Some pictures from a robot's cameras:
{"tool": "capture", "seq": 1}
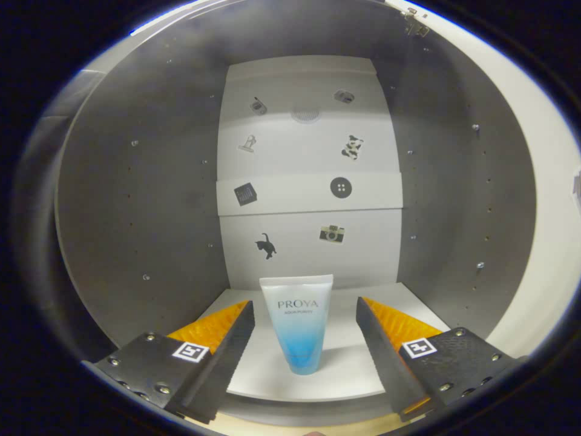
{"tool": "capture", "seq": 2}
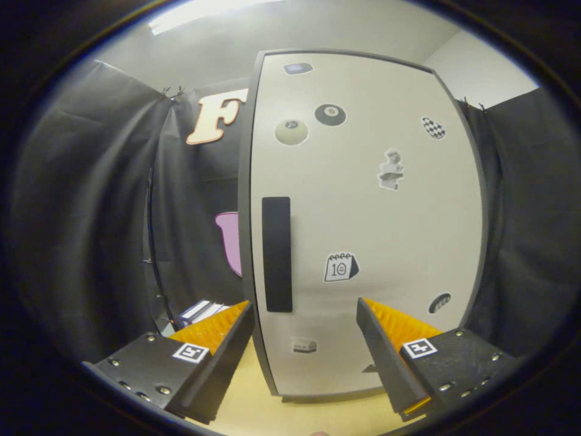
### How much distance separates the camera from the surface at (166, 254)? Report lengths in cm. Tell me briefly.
The surface at (166, 254) appears at a camera distance of 70.6cm.

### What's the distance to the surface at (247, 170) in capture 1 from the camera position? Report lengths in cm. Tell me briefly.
The surface at (247, 170) in capture 1 sits 35.8cm from the camera.

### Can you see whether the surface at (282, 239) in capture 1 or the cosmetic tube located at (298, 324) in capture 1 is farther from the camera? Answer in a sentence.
Looking at the surface at (282, 239) in capture 1 and the cosmetic tube located at (298, 324) in capture 1, the one further back is the surface at (282, 239) in capture 1.

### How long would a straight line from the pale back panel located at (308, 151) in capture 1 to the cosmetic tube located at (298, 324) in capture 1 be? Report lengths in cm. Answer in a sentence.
The distance separating the pale back panel located at (308, 151) in capture 1 and the cosmetic tube located at (298, 324) in capture 1 is roughly 32.1cm.

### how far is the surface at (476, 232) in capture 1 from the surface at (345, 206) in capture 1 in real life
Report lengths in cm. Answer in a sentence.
From the surface at (345, 206) in capture 1 to the surface at (476, 232) in capture 1 it is 23.0cm.

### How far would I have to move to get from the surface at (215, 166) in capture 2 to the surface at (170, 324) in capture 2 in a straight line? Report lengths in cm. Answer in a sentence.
The direct distance between the surface at (215, 166) in capture 2 and the surface at (170, 324) in capture 2 works out to 84.6cm.

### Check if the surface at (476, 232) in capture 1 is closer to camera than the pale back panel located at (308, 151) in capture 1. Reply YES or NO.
YES

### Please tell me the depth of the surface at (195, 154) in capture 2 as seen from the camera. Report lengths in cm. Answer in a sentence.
The distance from the camera to the surface at (195, 154) in capture 2 is 70.4cm.

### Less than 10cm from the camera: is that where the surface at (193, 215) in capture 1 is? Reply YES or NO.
NO

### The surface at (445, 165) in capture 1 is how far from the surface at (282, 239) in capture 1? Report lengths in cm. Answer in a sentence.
The straight-line distance between the surface at (282, 239) in capture 1 and the surface at (445, 165) in capture 1 is 29.7cm.

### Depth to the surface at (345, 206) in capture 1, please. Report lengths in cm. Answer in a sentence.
The surface at (345, 206) in capture 1 is at a depth of 34.3cm.

